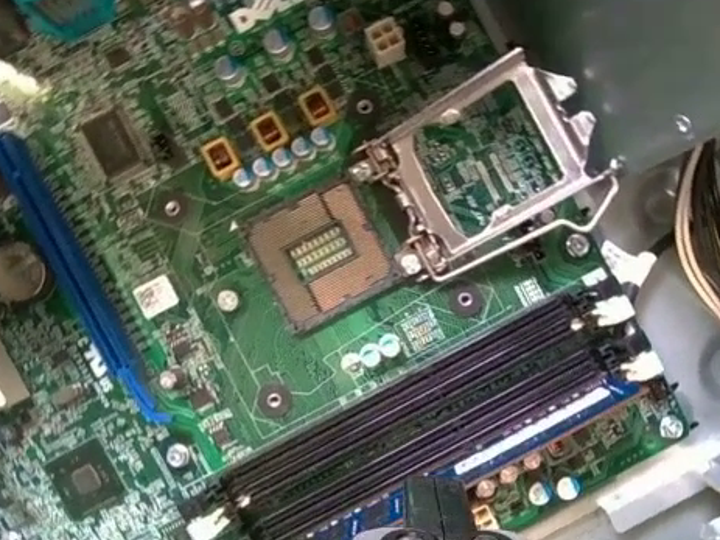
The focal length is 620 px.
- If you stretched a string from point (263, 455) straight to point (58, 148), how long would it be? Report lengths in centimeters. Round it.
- 13 cm
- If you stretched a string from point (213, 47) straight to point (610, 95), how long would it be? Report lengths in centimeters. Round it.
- 13 cm
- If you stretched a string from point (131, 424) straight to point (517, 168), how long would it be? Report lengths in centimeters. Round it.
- 16 cm
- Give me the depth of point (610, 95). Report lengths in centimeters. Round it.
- 17 cm
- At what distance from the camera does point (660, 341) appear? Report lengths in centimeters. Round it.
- 22 cm
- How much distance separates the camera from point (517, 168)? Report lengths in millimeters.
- 213 mm
